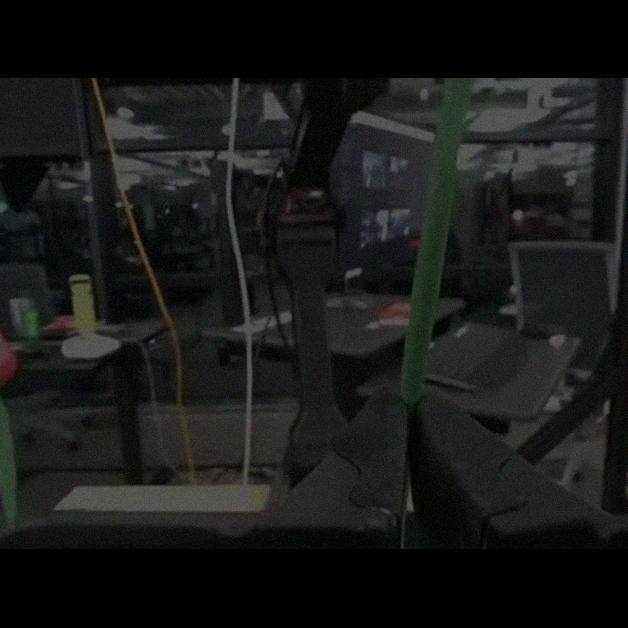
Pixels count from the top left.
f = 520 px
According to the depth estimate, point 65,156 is 2.98 metres from the camera.
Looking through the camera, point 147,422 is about 2.69 metres away.
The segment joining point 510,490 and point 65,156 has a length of 3.34 metres.
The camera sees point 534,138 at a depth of 3.21 metres.
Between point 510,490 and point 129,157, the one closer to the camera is point 510,490.
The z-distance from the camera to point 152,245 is 3.24 metres.
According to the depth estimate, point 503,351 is 1.09 metres from the camera.
